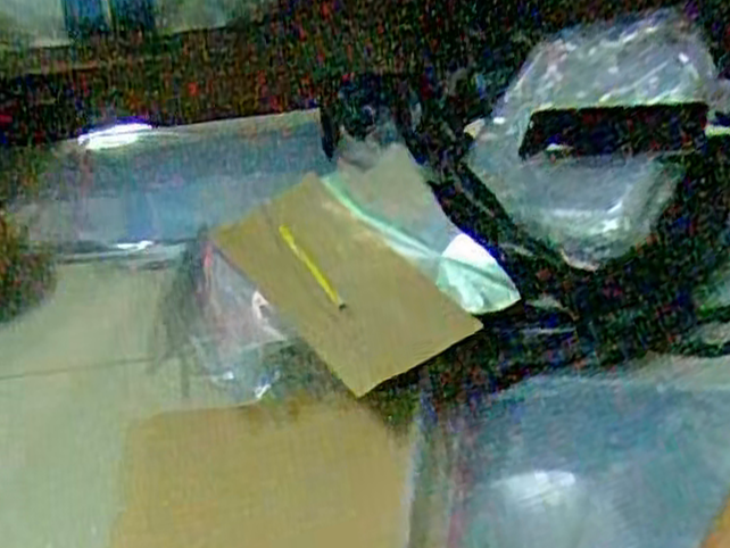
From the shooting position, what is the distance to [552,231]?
75.7cm

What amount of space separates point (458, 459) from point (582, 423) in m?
0.116

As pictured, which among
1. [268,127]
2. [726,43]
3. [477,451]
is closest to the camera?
[477,451]

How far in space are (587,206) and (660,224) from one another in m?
0.077

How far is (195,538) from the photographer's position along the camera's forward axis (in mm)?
884

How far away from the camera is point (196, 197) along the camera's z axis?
3.474 ft

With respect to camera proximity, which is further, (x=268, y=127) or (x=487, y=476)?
(x=268, y=127)

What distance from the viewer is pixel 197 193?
3.466 ft

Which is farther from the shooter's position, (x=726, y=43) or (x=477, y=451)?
(x=726, y=43)

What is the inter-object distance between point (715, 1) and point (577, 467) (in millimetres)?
457

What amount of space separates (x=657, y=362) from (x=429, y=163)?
0.938ft

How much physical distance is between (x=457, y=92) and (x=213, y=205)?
35.4 cm

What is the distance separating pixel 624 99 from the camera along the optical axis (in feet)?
2.737

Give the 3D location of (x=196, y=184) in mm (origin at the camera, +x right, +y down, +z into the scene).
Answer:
(-196, -103, 1036)

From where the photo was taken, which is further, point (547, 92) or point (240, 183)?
point (240, 183)

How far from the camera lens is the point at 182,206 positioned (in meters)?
1.066

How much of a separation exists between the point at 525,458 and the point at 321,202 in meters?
0.286

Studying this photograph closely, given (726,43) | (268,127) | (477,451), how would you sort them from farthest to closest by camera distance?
(268,127), (726,43), (477,451)

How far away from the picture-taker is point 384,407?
74.2 cm

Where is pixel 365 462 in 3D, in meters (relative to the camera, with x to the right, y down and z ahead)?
(0.000, 0.189, 0.907)

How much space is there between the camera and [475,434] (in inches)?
29.93

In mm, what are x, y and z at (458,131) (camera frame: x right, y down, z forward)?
(98, -149, 938)

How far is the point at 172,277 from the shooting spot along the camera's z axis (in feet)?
3.184
